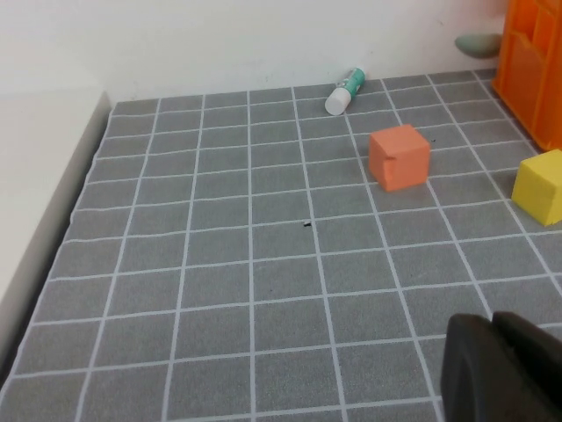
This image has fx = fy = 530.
Q1. How far away does the point at (377, 391) sit from the point where this was shot?
A1. 28.9cm.

Q2. Compared with the point at (122, 129), is the point at (153, 328) closer to the camera? Answer yes or no.
A2. Yes.

Q3. Compute the norm of the vector from the point at (355, 148) to the point at (377, 391).
A3. 25.0cm.

Q4. Please give distance of the point at (153, 328) from the point at (379, 168).
A4. 21.3cm.

Q5. Tell me the distance between the point at (122, 129) and the point at (554, 292).
A5. 41.6cm.

Q6. Given 20cm, is the point at (379, 168) nearer the camera than that? Answer yes or no.
A6. No.

Q7. distance camera the point at (355, 148)
A7. 48.2cm.

